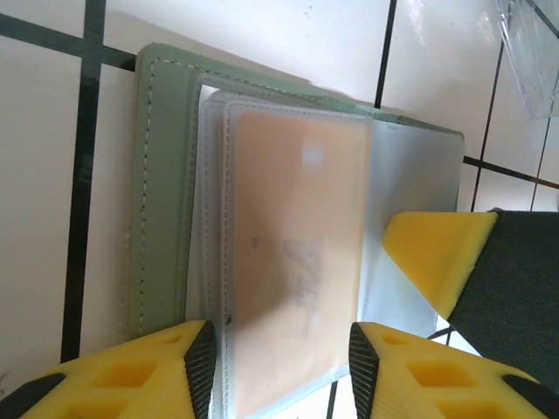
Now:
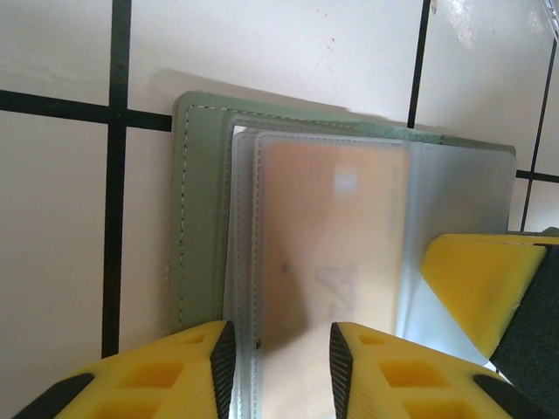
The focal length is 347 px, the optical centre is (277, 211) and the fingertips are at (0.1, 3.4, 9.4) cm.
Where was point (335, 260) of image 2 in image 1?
[303, 233]
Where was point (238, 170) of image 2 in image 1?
[205, 140]
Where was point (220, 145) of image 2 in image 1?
[186, 105]
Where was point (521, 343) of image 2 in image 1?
[475, 302]
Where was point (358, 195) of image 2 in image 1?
[324, 168]
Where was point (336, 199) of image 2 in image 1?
[303, 172]
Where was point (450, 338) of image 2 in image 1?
[403, 301]
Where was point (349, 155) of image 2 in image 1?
[316, 129]
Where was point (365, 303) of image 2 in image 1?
[331, 275]
